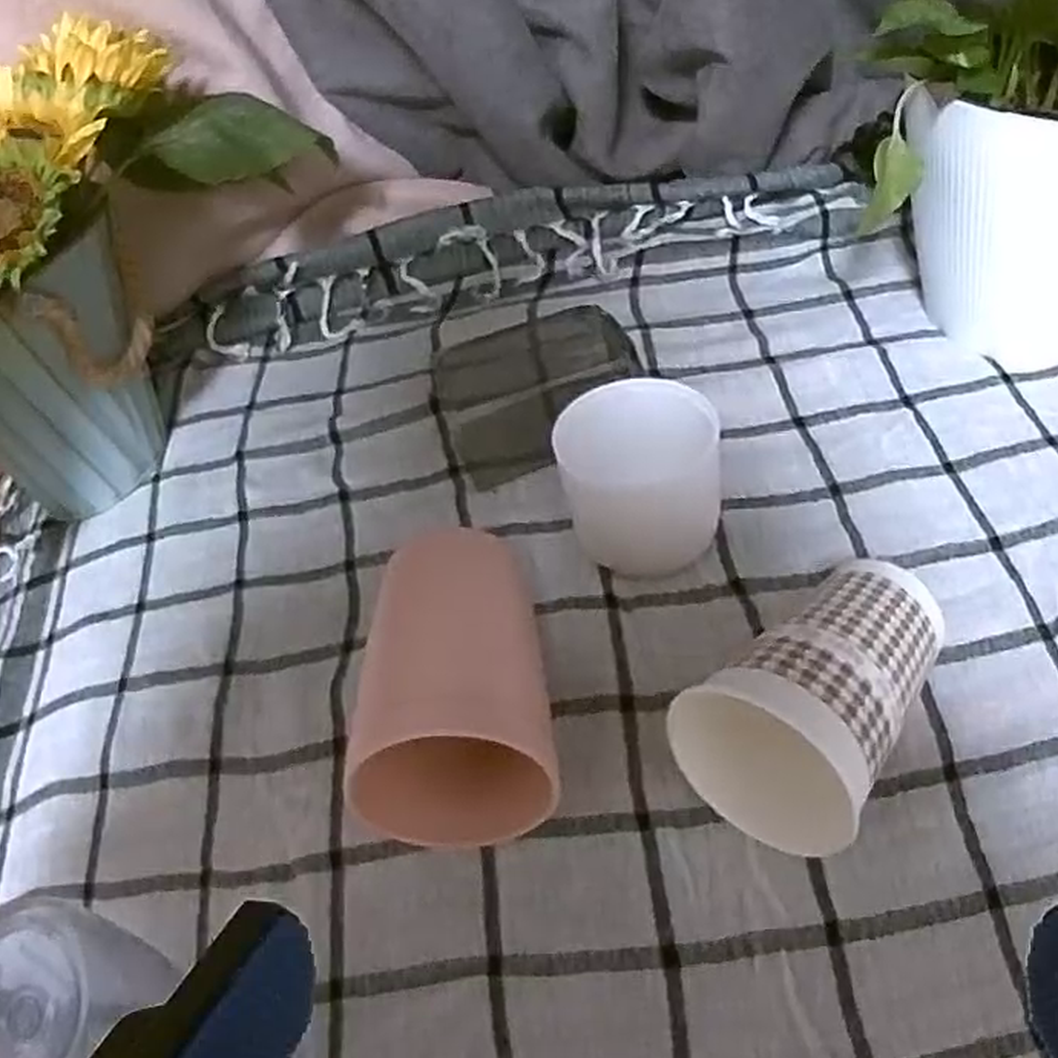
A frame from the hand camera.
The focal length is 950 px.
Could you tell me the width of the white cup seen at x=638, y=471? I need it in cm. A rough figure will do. 6
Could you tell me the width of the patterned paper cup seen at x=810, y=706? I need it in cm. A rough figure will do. 6
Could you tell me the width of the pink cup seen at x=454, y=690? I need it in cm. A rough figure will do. 7
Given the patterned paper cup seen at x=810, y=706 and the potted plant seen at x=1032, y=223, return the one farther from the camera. potted plant
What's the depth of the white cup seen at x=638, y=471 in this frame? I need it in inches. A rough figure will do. 14
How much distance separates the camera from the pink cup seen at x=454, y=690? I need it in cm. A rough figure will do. 30
